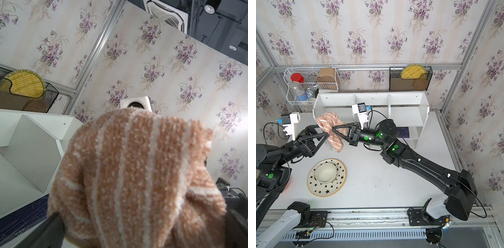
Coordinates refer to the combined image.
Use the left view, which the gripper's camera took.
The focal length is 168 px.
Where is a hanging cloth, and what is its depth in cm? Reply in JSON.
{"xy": [136, 188], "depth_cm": 7.7}
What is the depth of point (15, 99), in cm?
54.7
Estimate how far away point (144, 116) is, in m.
0.08
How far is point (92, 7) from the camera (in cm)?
75.6
